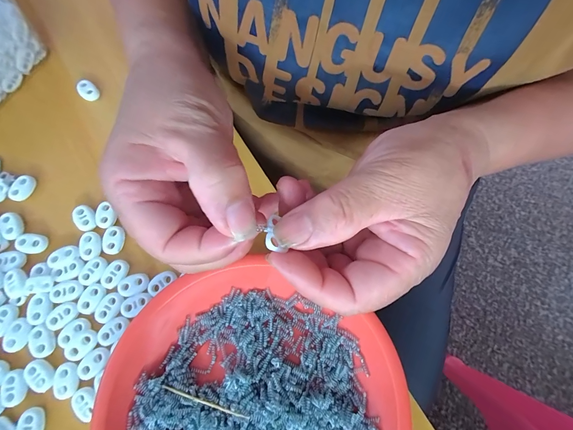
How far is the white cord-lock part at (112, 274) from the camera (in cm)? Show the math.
Edges: (102, 285), (126, 262)
Real size ~ 2.6 cm
Size in the image = sqrt((126 - 102)**2 + (285 - 262)**2) = 33 px
Focal length ~ 280 px
Depth = focal length * real size / size in the image = 280 * 2.6 / 33 = 22.1 cm
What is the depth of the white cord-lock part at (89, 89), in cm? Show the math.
Edges: (78, 81), (98, 99)
Real size ~ 2.5 cm
Size in the image = sqrt((98 - 78)**2 + (99 - 81)**2) = 27 px
Depth = focal length * real size / size in the image = 280 * 2.5 / 27 = 25.9 cm
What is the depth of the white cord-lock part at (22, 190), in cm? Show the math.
Edges: (9, 188), (35, 188)
Real size ~ 2.2 cm
Size in the image = 35 - 9 = 26 px
Depth = focal length * real size / size in the image = 280 * 2.2 / 26 = 23.7 cm
